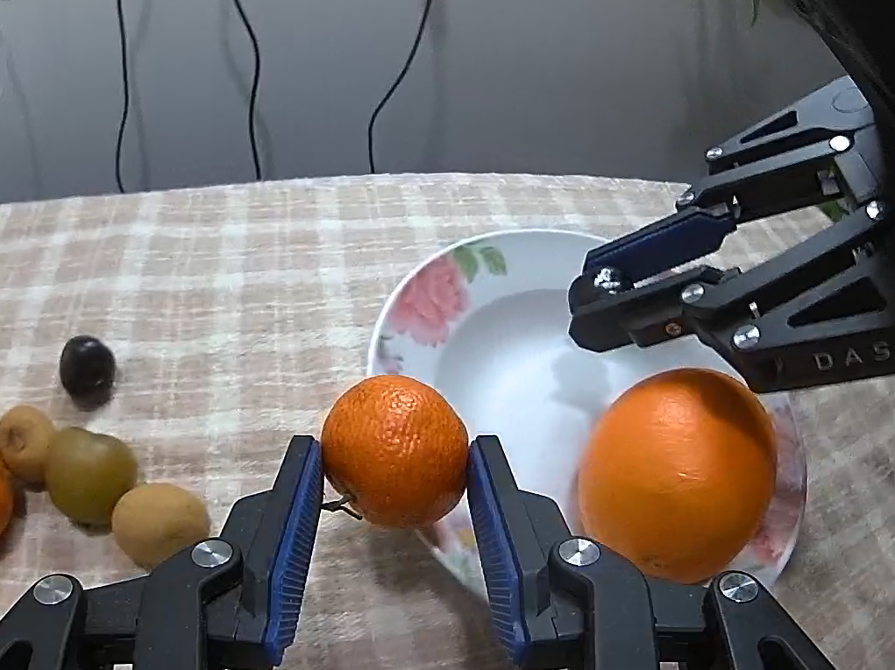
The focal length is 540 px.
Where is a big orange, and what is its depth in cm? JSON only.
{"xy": [394, 440], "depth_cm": 11.6}
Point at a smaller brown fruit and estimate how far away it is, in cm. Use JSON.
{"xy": [159, 518], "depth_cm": 14.0}
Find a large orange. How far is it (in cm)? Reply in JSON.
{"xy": [676, 479], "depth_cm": 12.5}
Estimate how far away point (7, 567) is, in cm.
13.4
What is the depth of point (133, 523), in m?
0.137
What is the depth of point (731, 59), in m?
0.492
